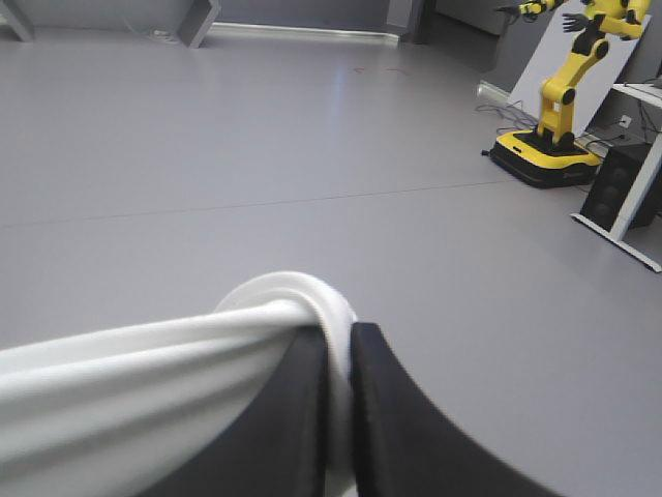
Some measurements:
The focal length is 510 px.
Operator: Which one is farther, camera-wise: the surface at <658, 412> or the surface at <141, 221>?
Options: the surface at <141, 221> | the surface at <658, 412>
Robot: the surface at <141, 221>
Operator: Can you see whether the surface at <27, 255> or the surface at <533, 400> is farther from the camera?
Options: the surface at <27, 255> | the surface at <533, 400>
Robot: the surface at <27, 255>
Operator: What's the z-distance of the surface at <270, 463> from the camera?
Options: 6.6 centimetres | 19.0 centimetres | 11.2 centimetres
Robot: 6.6 centimetres
Operator: From where this photo was taken, how far away is the surface at <98, 239>?
Options: 50.1 centimetres | 101.9 centimetres | 207.0 centimetres | 24.7 centimetres
Robot: 101.9 centimetres
